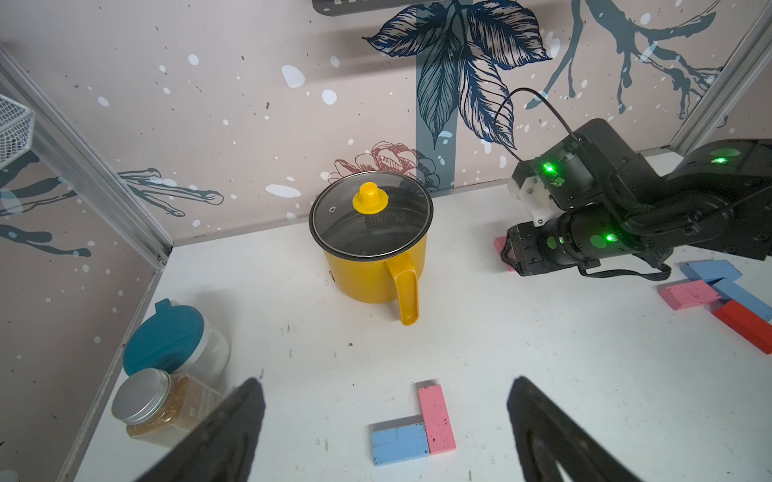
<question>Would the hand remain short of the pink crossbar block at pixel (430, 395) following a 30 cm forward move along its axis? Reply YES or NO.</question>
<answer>NO</answer>
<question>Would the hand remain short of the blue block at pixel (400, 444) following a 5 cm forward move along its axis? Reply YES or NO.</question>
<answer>YES</answer>
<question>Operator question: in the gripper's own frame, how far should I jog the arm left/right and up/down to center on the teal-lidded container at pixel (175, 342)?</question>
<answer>left 24.2 cm; down 15.8 cm</answer>
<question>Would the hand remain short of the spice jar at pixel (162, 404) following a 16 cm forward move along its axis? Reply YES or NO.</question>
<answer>NO</answer>
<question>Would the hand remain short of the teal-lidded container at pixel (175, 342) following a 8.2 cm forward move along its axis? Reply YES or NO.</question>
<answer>YES</answer>
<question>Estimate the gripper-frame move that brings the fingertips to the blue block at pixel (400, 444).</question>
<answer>right 1.8 cm; down 23.0 cm; forward 10.2 cm</answer>
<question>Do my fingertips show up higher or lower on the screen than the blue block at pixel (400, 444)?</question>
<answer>higher</answer>
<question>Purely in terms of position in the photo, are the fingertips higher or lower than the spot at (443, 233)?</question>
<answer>lower</answer>
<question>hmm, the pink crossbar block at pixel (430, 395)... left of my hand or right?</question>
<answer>right</answer>
